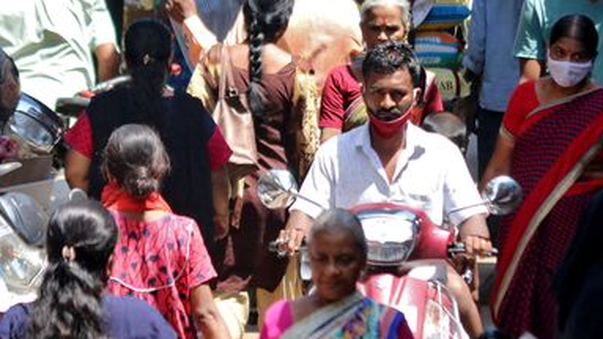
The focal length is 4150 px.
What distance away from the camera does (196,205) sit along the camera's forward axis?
1820cm

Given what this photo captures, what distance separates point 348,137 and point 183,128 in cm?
197

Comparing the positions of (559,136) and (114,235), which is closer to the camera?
(114,235)

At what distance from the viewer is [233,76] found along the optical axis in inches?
769

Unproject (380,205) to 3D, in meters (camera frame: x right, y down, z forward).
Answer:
(0.29, 0.13, 15.27)

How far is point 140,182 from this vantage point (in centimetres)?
1529

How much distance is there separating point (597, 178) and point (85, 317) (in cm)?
471

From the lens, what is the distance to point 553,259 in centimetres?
1675

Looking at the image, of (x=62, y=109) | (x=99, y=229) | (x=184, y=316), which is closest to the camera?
(x=99, y=229)

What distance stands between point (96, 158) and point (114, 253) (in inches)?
141

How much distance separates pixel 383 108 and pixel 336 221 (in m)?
3.03

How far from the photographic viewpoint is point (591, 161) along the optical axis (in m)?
16.6

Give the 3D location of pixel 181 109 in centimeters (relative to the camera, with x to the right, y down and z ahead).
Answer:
(-52, -26, 1798)

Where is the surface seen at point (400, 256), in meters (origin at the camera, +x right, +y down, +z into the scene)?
(0.35, 0.31, 14.86)

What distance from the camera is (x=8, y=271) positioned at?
16938 millimetres

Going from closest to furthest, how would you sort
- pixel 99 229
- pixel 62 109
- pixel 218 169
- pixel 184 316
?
pixel 99 229, pixel 184 316, pixel 218 169, pixel 62 109

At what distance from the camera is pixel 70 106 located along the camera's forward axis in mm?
21809

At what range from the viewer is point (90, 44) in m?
23.3

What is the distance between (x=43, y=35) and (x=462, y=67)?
234 cm

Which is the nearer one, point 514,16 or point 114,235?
point 114,235

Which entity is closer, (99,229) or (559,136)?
(99,229)

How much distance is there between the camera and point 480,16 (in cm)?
2107

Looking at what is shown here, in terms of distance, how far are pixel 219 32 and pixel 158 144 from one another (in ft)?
24.8
